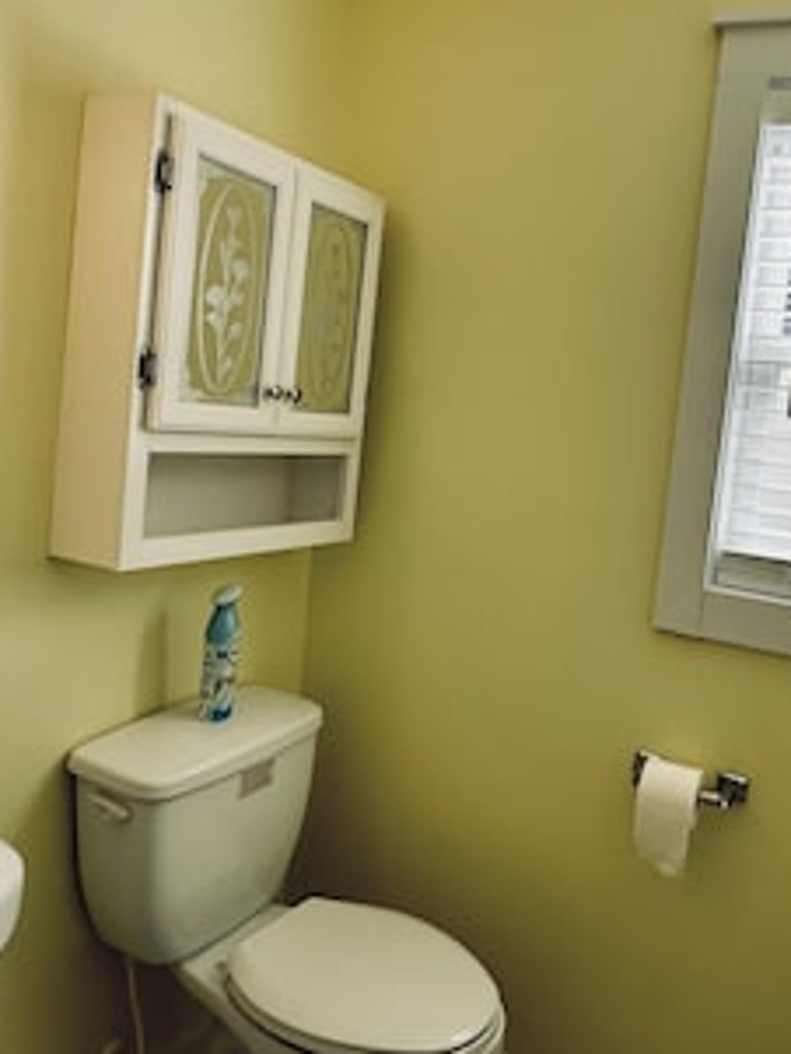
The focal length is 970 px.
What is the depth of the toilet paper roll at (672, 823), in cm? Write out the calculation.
Endpoints: (676, 762), (661, 875)
True span: about 19.9 cm
Span in pixels = sqrt((676 - 661)^2 + (875 - 762)^2) = 114 px
Depth = focal length * true span / span in pixels = 970 * 19.9 / 114 = 169.3 cm
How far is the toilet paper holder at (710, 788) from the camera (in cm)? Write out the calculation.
Endpoints: (628, 768), (750, 797)
True span: about 21.9 cm
Span in pixels = sqrt((750 - 628)^2 + (797 - 768)^2) = 125 px
Depth = focal length * true span / span in pixels = 970 * 21.9 / 125 = 169.9 cm
